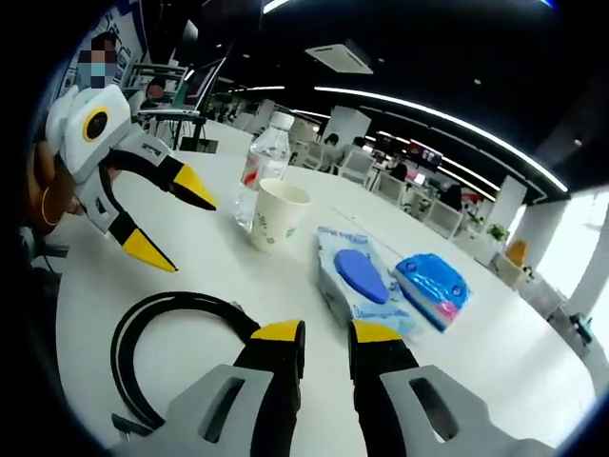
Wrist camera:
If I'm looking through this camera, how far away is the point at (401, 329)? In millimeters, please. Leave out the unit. 197
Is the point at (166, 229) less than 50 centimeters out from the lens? Yes.
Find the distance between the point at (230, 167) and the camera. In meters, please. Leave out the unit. 0.567
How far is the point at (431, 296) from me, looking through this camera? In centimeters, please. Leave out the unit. 26.0
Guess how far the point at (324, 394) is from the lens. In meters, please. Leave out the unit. 0.125
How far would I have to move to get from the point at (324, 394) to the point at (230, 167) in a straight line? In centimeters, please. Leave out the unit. 62.9
